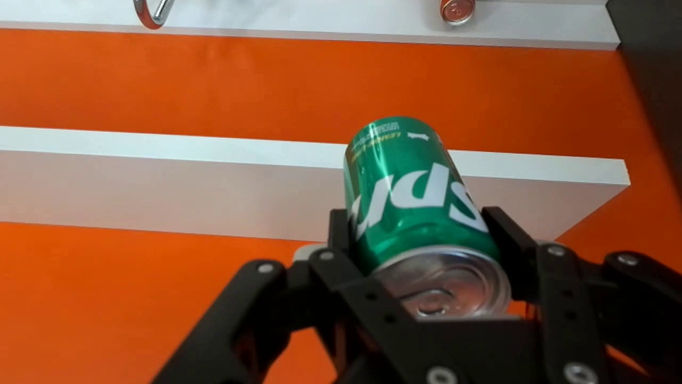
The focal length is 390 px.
the point at x=636, y=224 z-depth (meters): 0.558
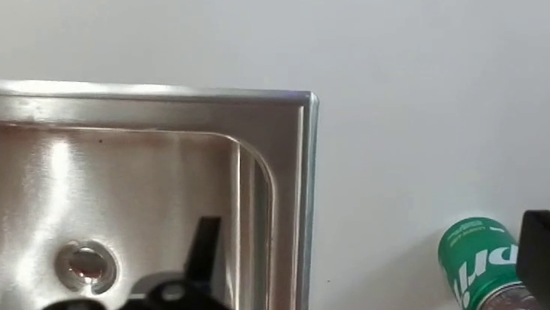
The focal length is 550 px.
the point at x=351, y=293 z-depth (meters): 0.443
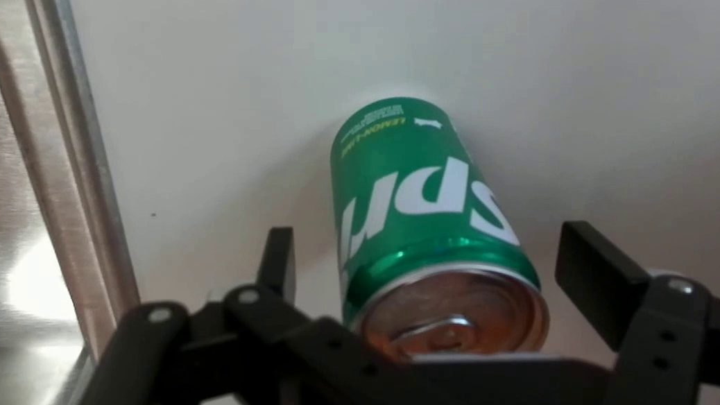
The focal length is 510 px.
the point at x=352, y=82 z-depth (meters): 0.203
